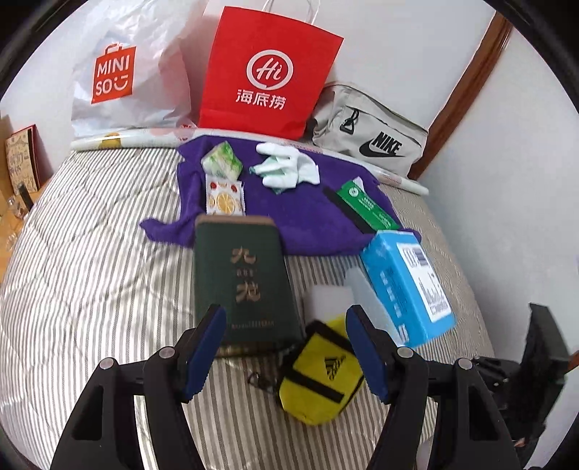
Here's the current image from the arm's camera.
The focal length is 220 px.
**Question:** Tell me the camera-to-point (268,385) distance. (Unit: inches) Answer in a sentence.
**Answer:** The range from the camera to point (268,385) is 7.1 in.

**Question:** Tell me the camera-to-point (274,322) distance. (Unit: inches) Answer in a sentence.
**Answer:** The range from the camera to point (274,322) is 6.1 in.

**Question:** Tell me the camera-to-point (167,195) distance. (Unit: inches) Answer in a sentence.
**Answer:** The range from the camera to point (167,195) is 10.6 in.

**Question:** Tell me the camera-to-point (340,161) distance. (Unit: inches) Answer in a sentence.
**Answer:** The range from the camera to point (340,161) is 16.4 in.

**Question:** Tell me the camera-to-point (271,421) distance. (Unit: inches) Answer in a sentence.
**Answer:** The range from the camera to point (271,421) is 6.3 in.

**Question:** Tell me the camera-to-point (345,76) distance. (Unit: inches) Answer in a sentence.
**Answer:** The range from the camera to point (345,76) is 16.6 in.

